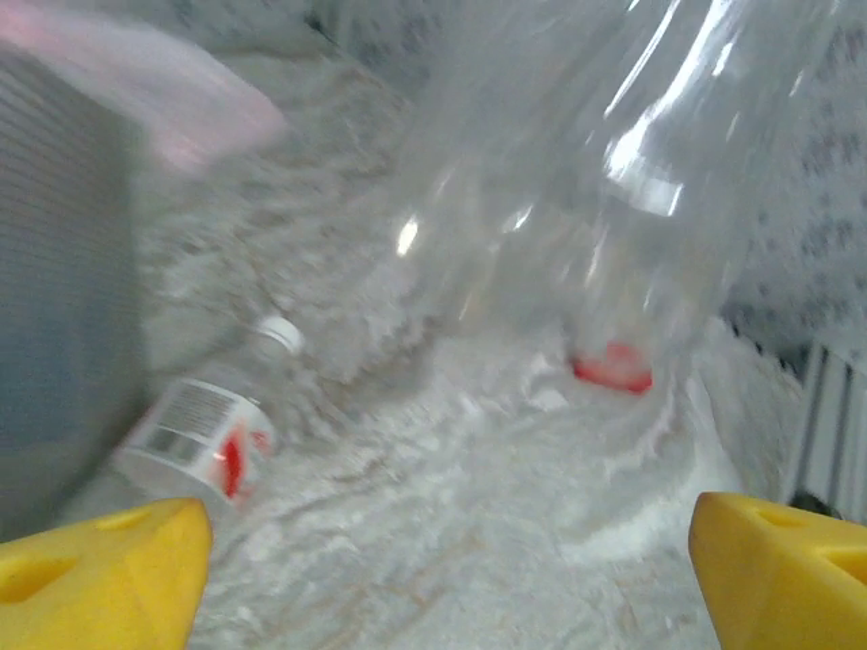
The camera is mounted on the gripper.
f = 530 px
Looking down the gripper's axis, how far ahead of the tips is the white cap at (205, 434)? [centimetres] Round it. 15
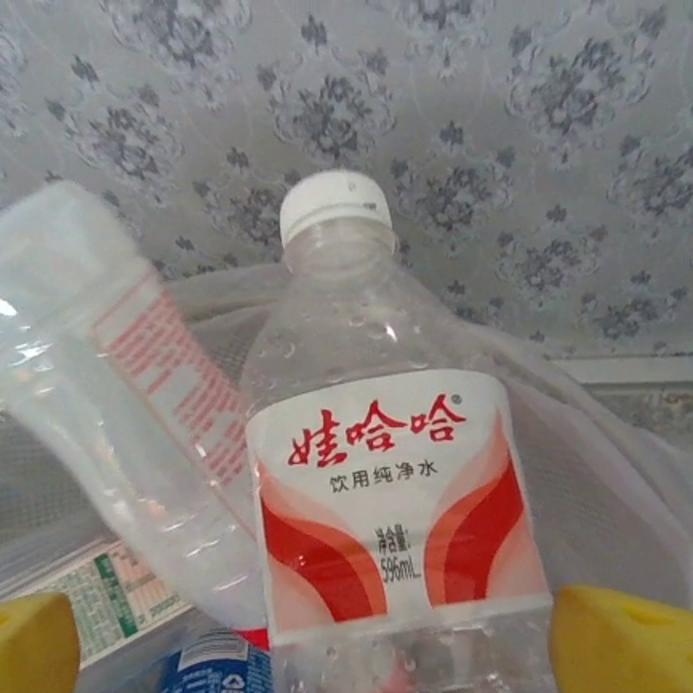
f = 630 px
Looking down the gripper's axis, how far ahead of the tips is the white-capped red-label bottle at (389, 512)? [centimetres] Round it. 3
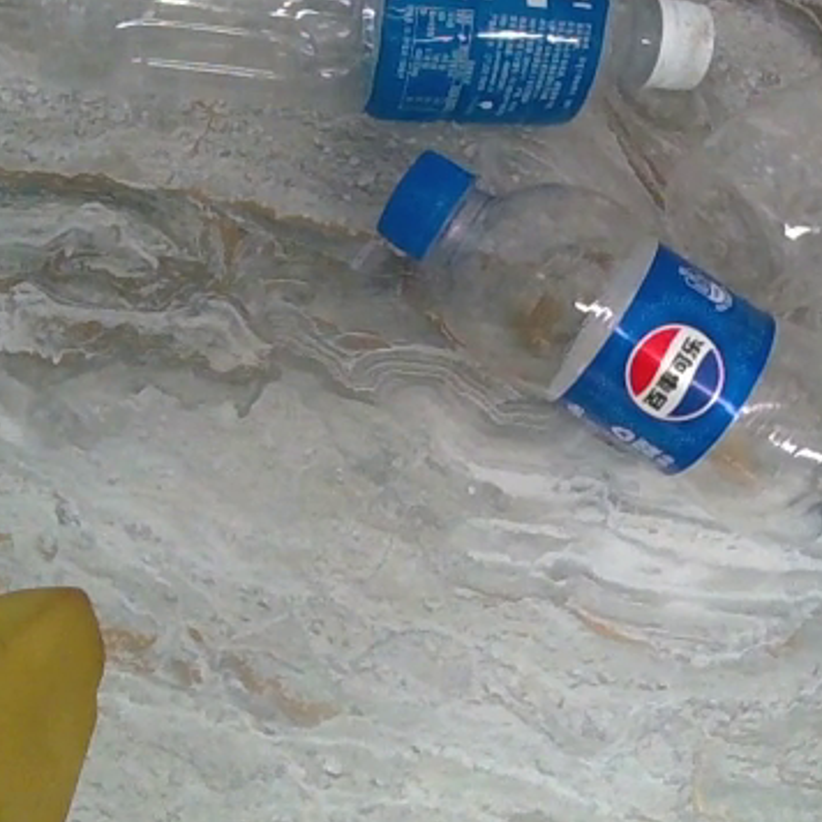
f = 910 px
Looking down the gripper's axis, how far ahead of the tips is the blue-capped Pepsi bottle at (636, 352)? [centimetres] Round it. 15
